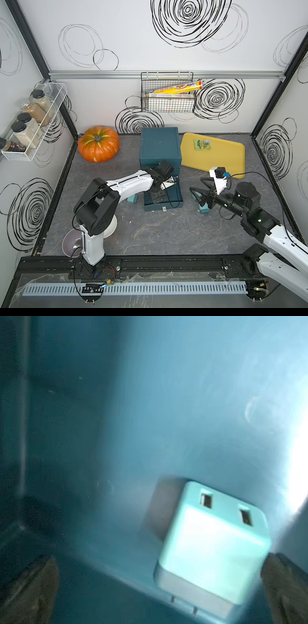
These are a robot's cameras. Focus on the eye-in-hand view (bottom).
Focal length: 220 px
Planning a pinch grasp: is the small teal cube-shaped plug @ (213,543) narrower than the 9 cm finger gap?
yep
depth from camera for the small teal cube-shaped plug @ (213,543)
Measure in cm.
around 9.1 cm
